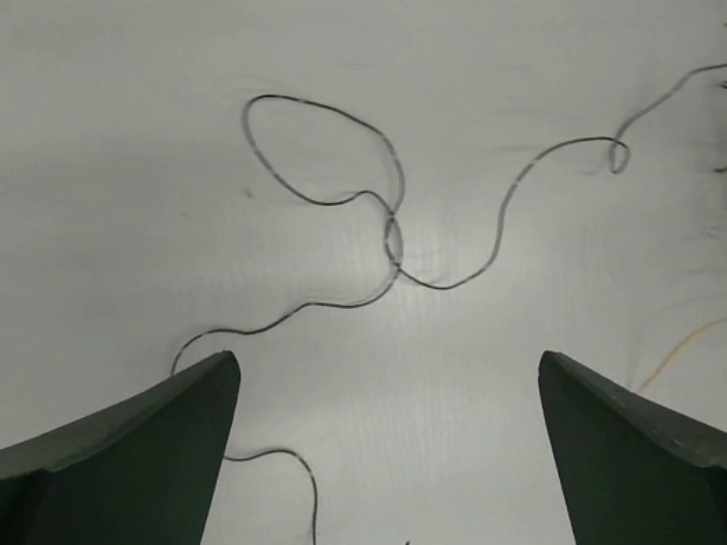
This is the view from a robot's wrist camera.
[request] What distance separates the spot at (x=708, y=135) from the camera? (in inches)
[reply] 13.5 inches
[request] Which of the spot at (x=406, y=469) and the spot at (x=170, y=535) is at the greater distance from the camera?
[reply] the spot at (x=406, y=469)
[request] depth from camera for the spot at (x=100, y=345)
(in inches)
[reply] 11.3 inches
